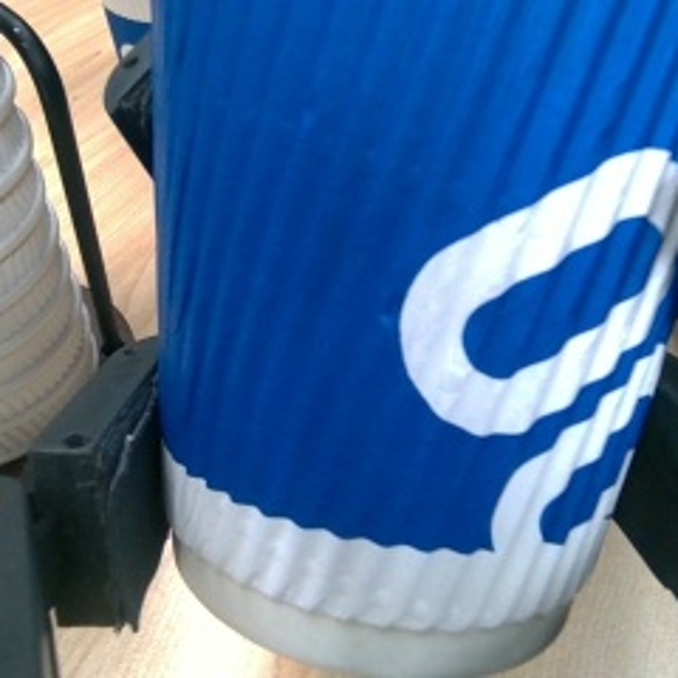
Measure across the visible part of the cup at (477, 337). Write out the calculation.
Physical size ~ 5.4 cm
Endpoints: (162, 337), (665, 337)
Size in pixels = 665 - 162 = 503 px
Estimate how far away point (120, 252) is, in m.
0.29
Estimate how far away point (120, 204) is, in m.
0.31
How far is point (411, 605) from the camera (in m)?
0.07
